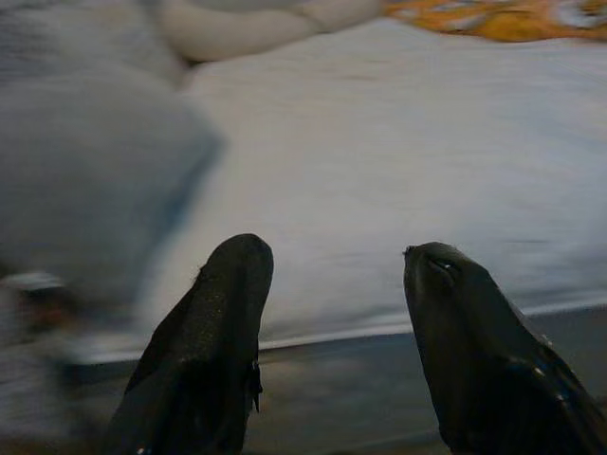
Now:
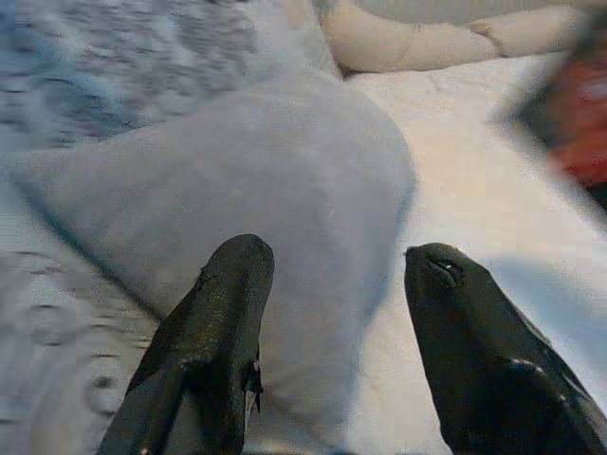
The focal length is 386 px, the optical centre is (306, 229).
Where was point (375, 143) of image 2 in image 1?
[153, 111]
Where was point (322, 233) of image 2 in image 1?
[87, 174]
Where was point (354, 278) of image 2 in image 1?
[122, 203]
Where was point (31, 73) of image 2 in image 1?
out of view
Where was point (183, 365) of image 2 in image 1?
on the gripper
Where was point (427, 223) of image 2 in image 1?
[221, 169]
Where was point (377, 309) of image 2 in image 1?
[171, 233]
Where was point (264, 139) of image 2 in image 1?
[33, 115]
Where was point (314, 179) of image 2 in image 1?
[79, 139]
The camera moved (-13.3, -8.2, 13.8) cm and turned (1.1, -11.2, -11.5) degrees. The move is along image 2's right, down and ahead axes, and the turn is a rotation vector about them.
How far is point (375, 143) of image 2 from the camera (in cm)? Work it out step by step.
Match in image 1: (153, 111)
Lens distortion: small
Without the rotation = (153, 111) rotated by (-1.1, 11.2, 11.5) degrees = (259, 105)
Parallax in x = 259 − 375 = -116 px
Pixels from centre = 259 − 306 = -47 px
Depth = (focal length × move right − pixels from centre × move ahead) / parallax = (386 × (-13.3) − (-47) × 13.8) / (-116) = (-5133.8 − (-648.6)) / (-116) = -4485.2 / (-116) = 38.7 cm
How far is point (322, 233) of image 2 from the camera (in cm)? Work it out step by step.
Match in image 1: (87, 174)
Lens distortion: small
Without the rotation = (87, 174) rotated by (-1.1, 11.2, 11.5) degrees = (191, 154)
Parallax in x = 191 − 322 = -131 px
Pixels from centre = 191 − 306 = -115 px
Depth = (focal length × move right − pixels from centre × move ahead) / parallax = (386 × (-13.3) − (-115) × 13.8) / (-131) = (-5133.8 − (-1587)) / (-131) = -3546.8 / (-131) = 27.1 cm
